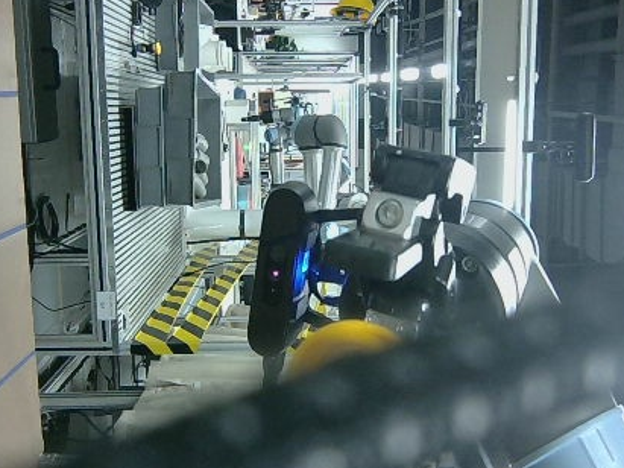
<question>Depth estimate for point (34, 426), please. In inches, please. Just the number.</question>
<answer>49.5</answer>
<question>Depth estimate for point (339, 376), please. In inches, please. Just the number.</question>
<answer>4.5</answer>
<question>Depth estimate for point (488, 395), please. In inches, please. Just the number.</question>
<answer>4.2</answer>
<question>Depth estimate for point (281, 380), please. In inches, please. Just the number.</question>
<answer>4.8</answer>
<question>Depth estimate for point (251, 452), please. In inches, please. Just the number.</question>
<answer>4.4</answer>
